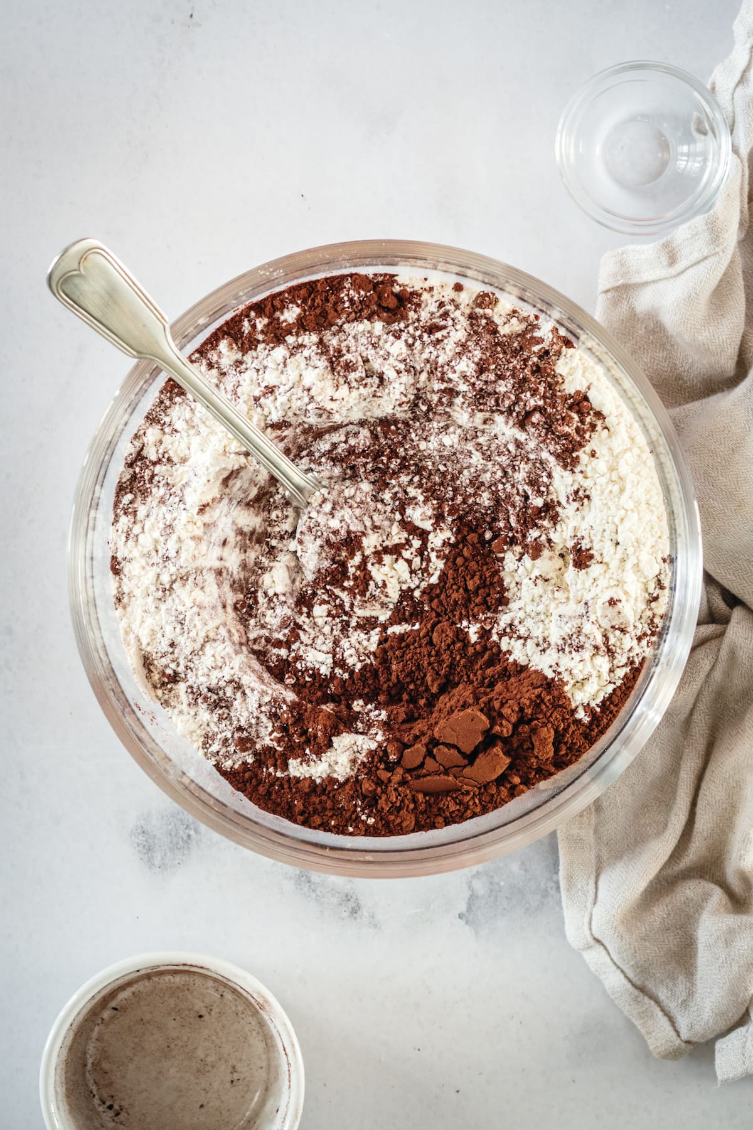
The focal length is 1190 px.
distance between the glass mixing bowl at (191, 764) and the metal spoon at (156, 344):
168 mm.
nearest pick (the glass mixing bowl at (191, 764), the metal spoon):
The metal spoon.
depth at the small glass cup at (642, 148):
522 mm.
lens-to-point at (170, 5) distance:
505 mm.
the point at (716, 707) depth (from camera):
496 mm.
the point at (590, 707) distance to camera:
442 mm.
